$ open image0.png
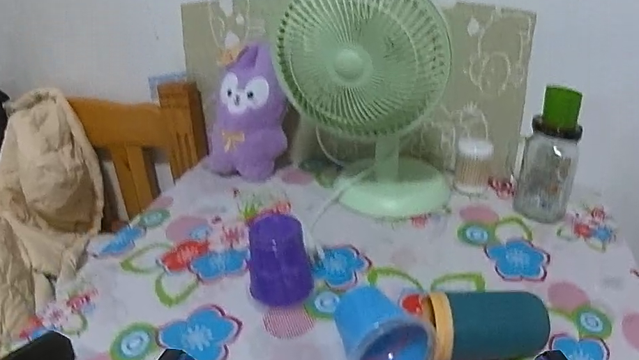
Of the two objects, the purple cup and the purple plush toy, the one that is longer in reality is the purple plush toy.
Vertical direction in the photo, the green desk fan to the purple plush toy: down.
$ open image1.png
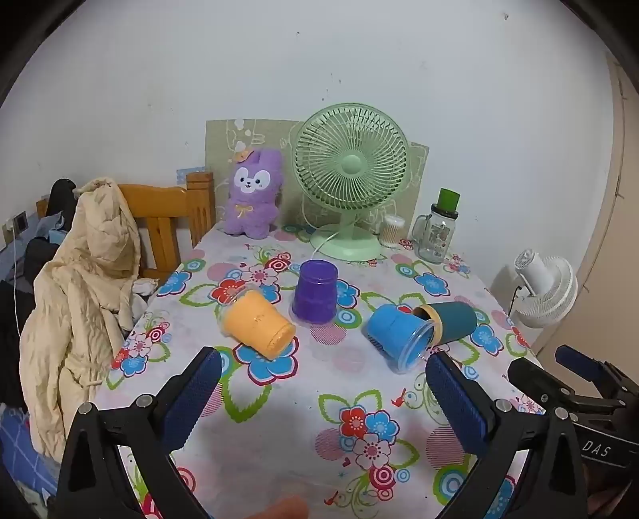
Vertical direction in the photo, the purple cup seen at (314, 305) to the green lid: up.
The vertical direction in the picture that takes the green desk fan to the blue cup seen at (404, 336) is down.
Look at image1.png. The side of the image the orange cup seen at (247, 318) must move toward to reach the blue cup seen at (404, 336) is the right.
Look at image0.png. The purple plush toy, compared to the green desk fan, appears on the left side in the image.
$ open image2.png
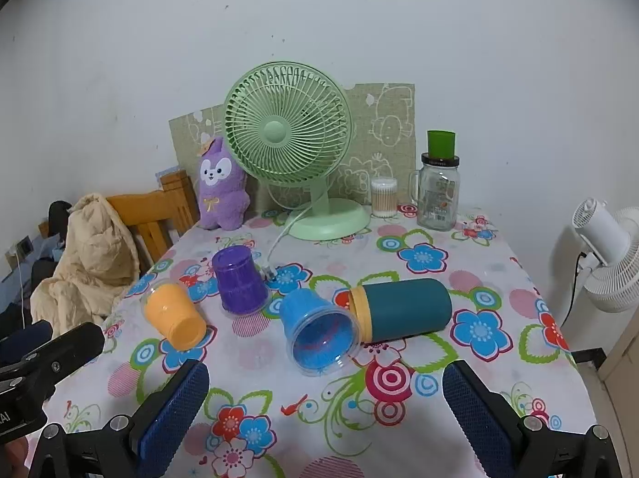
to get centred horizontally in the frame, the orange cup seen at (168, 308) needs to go right.
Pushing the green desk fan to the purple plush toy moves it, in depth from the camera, farther
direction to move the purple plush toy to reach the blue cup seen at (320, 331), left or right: right
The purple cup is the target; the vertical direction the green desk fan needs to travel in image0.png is down.
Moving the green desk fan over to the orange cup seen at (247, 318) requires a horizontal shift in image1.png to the left.
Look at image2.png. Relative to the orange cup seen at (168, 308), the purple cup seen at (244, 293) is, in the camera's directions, 91 mm to the right, 18 mm up and 41 mm forward.
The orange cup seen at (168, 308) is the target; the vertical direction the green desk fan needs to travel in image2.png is down.
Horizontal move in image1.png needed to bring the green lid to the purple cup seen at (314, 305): left.
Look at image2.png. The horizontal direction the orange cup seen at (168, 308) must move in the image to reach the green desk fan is right.
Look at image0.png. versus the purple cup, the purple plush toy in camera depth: farther
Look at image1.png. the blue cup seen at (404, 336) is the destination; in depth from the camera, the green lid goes closer
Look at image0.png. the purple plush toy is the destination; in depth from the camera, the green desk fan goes farther
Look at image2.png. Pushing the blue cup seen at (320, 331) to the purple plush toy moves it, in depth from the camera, farther
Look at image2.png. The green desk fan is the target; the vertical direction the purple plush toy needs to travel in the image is up.
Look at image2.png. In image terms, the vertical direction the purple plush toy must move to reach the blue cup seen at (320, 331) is down.
